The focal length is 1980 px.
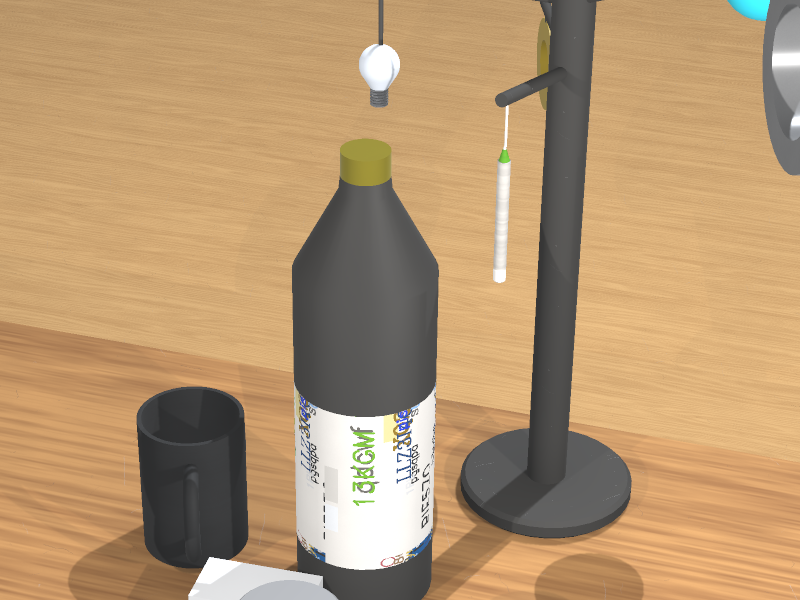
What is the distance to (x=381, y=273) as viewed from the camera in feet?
3.757

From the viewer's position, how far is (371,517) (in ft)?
4.008

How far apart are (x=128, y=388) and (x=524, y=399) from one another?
1.220 metres

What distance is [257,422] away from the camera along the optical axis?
145.5 cm

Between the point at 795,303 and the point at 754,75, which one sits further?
the point at 754,75

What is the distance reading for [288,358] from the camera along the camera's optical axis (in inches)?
107.68

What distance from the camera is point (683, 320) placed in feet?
9.303

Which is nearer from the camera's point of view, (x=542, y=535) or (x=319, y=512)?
(x=319, y=512)

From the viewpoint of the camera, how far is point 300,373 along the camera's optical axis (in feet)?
3.923

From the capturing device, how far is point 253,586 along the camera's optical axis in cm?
124.5

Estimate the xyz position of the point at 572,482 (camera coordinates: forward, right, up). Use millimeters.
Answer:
(1370, 119, -126)

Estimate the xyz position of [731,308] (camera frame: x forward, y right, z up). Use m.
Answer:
(2.866, 0.480, -0.012)

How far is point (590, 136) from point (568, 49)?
216.9 centimetres

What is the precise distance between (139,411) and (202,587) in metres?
0.126

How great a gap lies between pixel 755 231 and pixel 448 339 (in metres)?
0.586

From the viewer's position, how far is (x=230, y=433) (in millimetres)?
1269

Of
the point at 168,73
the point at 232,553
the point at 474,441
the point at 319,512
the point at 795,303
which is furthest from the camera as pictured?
the point at 168,73
